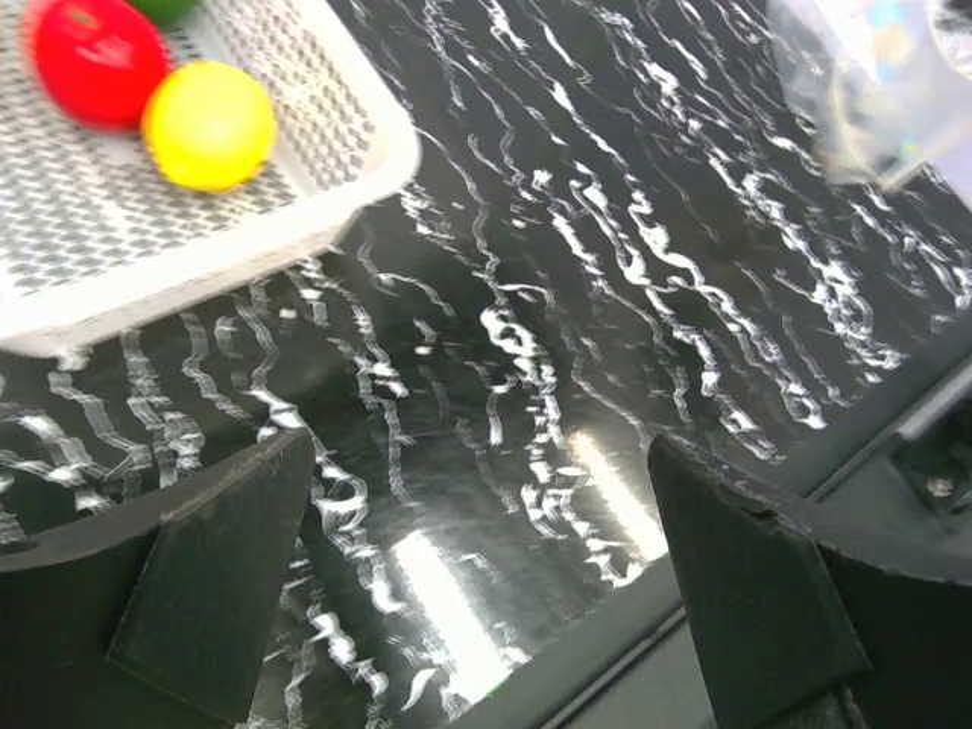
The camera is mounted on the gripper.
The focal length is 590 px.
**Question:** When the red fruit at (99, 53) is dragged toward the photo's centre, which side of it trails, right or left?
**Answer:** left

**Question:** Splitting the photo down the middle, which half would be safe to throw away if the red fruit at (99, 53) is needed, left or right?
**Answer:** right

